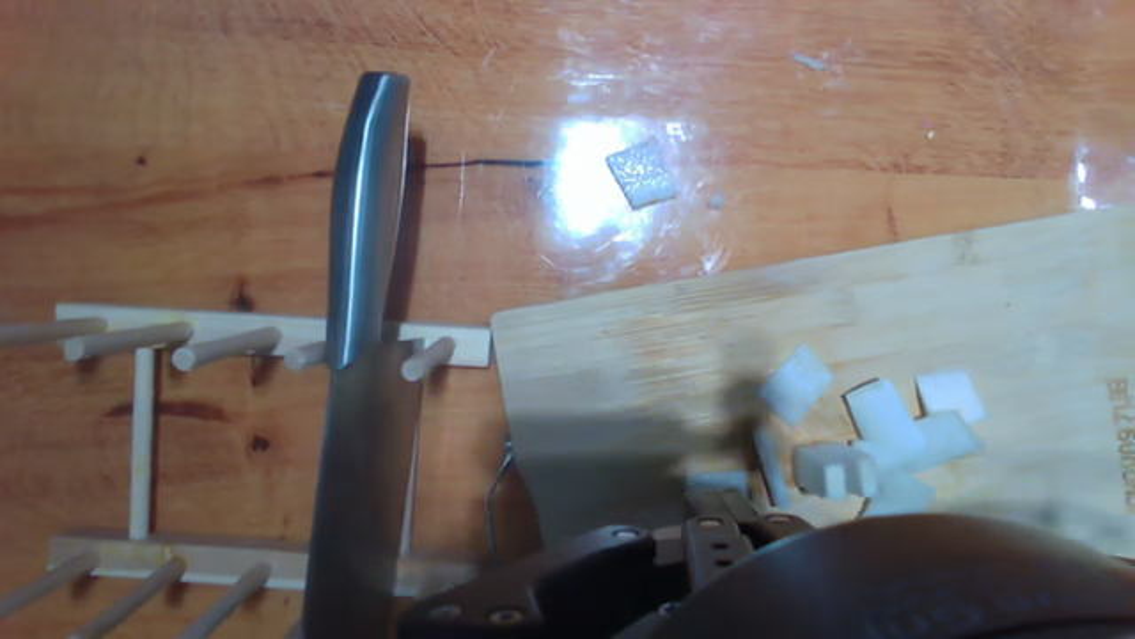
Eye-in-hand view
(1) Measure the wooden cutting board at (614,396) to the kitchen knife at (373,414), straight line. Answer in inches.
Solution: 5
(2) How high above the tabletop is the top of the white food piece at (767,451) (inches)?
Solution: 1
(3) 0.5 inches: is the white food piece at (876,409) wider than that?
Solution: Yes.
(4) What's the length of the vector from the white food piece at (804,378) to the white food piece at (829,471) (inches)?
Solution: 2
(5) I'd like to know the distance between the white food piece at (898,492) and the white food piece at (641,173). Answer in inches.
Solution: 8
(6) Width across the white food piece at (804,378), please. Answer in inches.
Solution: 1
